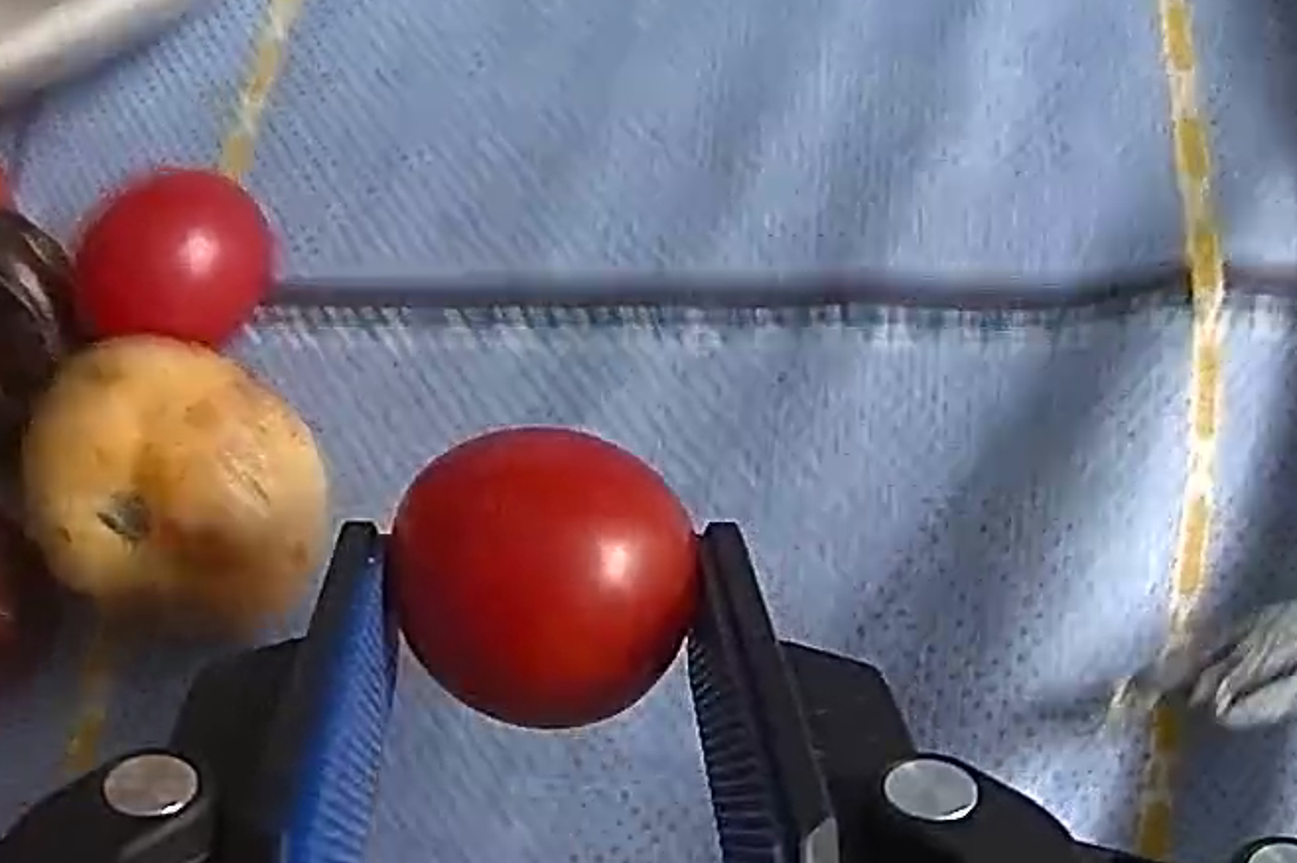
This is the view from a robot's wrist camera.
Query: What's the minimum gripper opening that fits around the red tomato at pixel column 543, row 578? In centimeters, please.
Result: 3.0
